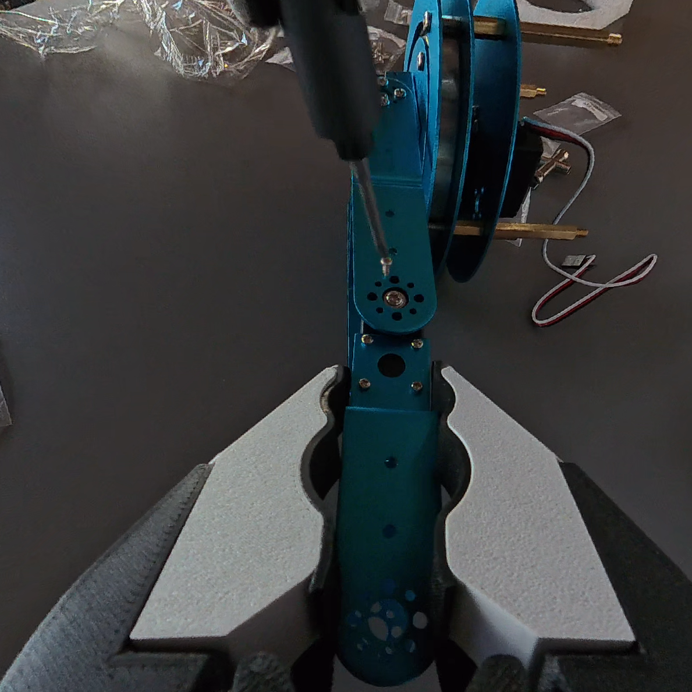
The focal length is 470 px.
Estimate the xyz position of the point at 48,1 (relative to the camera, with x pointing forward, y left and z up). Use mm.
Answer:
(442, 229, 261)

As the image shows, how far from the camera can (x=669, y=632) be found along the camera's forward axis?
54 millimetres

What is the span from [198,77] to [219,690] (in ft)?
1.338

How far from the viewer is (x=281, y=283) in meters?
0.260

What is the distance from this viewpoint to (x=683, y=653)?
0.052m

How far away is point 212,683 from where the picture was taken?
0.058 metres

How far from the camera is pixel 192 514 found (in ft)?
0.270

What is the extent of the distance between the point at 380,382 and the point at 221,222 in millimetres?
190

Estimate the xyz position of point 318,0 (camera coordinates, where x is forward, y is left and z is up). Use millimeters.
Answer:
(94, 4, 59)

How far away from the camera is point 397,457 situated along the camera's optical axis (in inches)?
4.50

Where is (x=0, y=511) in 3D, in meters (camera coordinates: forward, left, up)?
(0.181, 0.127, -0.065)

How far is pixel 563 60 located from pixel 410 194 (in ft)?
1.240

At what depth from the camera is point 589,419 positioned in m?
0.211

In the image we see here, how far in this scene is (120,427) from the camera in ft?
0.672

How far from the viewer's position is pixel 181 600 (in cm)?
6.6
